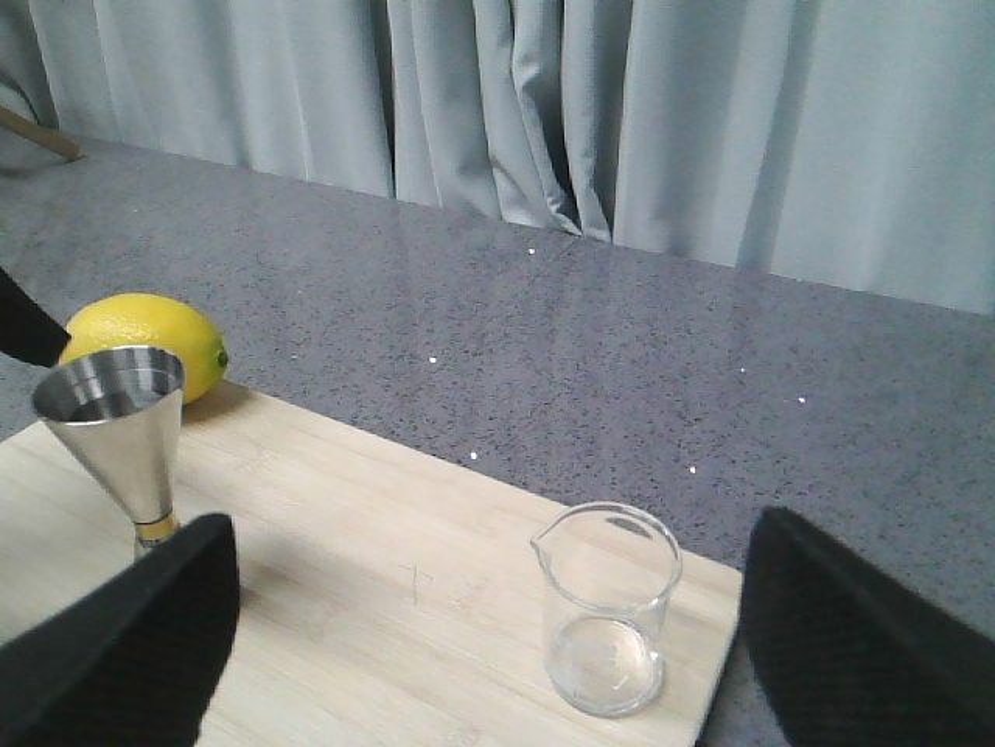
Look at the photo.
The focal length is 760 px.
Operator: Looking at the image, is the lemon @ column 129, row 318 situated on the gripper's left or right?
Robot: That's left.
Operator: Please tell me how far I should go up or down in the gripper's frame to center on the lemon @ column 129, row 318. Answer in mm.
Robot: In the gripper frame, the vertical correction needed to align with the lemon @ column 129, row 318 is 50 mm down.
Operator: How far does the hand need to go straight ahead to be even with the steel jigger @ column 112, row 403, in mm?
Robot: The steel jigger @ column 112, row 403 is 144 mm ahead.
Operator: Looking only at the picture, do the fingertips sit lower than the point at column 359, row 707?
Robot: No.
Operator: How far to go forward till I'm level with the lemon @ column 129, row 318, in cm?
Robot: About 28.5 cm.
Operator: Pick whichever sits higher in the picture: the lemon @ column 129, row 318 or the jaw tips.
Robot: In the picture, the lemon @ column 129, row 318 appears higher than the jaw tips.
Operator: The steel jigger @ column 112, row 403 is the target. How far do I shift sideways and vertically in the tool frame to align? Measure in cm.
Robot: Shift 13.3 cm to the left and 3.7 cm down.
